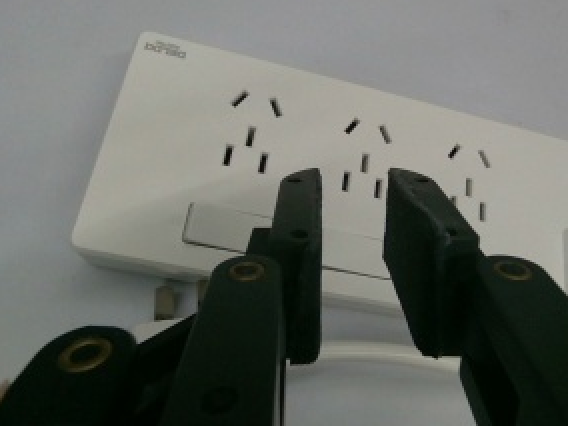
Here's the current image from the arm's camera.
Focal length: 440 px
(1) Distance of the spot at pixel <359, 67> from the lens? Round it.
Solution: 20 centimetres
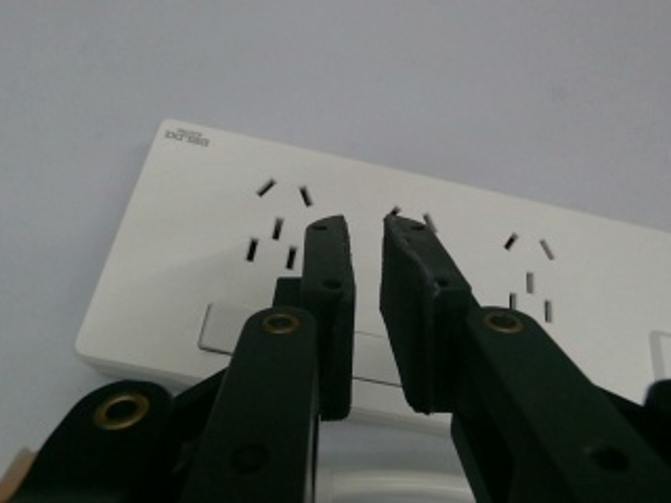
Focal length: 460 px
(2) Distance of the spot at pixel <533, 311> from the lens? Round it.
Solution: 15 centimetres
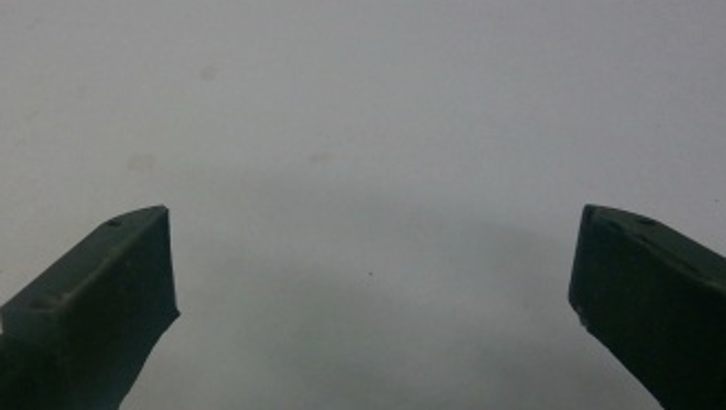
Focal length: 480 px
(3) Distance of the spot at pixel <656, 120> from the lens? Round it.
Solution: 16 centimetres
